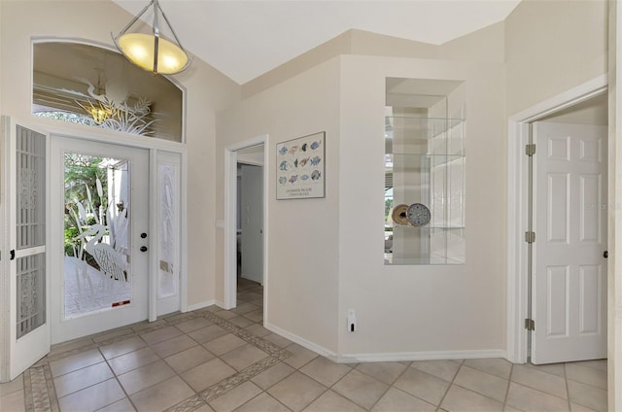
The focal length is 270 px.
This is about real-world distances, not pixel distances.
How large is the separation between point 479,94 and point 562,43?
59 cm

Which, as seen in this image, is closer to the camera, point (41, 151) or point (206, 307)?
point (41, 151)

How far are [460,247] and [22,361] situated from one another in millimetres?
3784

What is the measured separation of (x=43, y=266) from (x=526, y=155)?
14.5ft

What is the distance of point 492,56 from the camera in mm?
2551

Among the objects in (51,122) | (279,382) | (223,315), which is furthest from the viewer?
(223,315)

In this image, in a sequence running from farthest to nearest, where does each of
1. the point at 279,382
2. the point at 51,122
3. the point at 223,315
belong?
the point at 223,315
the point at 51,122
the point at 279,382

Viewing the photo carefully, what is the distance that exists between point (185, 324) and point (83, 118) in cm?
243

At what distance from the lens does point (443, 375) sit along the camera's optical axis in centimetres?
216

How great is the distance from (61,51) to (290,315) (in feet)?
11.3

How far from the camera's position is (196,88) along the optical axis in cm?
357

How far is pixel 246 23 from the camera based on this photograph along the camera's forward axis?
9.75ft

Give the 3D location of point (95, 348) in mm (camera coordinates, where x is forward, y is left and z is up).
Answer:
(2576, 2035, -1346)

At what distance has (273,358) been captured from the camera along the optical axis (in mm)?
2428

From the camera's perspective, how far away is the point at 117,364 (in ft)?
7.57

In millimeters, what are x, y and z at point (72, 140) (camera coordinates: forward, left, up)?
(2715, 2377, 654)

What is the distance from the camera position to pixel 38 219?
2.43m

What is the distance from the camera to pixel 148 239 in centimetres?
324

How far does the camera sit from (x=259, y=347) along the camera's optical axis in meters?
2.61

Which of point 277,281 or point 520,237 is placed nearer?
point 520,237

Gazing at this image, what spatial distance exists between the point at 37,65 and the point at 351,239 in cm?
328

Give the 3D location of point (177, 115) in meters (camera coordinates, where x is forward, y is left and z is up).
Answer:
(3.48, 1.71, 1.16)

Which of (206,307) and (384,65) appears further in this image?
(206,307)
